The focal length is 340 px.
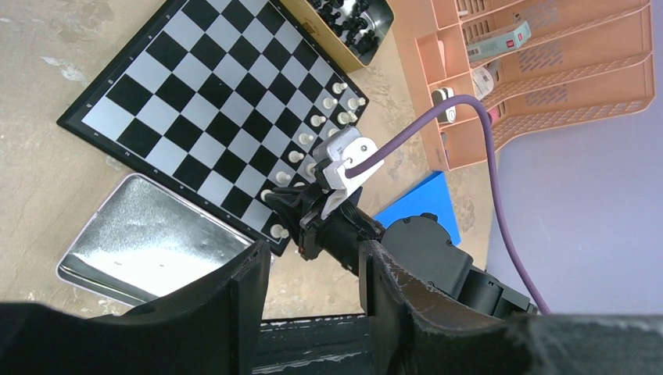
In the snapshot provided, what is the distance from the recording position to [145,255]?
0.370 metres

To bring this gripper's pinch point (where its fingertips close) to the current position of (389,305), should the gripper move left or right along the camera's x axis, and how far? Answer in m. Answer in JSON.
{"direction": "right", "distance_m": 0.021}

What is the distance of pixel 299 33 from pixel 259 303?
0.421 metres

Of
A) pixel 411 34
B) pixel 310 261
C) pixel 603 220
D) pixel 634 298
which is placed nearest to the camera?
pixel 310 261

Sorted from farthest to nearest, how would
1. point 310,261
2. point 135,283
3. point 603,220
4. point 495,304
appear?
point 603,220
point 310,261
point 135,283
point 495,304

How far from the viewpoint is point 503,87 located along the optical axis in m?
0.747

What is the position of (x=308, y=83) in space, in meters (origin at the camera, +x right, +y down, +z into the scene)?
(-0.039, -0.150, 0.468)

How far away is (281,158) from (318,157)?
18.5cm

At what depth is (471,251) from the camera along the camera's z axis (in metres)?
0.761

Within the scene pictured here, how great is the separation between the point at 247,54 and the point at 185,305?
399mm

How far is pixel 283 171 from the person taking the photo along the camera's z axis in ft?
1.484

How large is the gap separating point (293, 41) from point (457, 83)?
1.001 feet

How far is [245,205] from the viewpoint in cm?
42.2

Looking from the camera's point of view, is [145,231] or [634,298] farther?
[634,298]

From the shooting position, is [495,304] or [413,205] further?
[413,205]

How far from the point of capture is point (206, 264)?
1.341 ft

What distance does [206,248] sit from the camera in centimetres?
40.9

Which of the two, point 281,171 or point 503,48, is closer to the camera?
point 281,171

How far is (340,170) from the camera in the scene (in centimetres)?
26.4

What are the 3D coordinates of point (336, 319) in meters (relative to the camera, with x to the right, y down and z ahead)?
(0.000, 0.205, 0.535)

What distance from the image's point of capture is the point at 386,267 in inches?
4.23

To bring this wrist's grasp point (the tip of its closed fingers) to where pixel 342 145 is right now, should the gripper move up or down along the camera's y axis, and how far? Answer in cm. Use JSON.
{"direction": "up", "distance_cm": 6.1}

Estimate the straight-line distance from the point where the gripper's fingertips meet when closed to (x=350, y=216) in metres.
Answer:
0.180

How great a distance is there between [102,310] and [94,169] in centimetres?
14.8

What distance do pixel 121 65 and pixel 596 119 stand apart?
2.473ft

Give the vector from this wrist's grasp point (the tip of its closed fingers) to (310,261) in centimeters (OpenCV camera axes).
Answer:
(-3.1, 8.1, 35.5)

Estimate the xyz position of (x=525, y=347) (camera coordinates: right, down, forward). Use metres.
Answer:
(0.018, 0.015, 0.032)
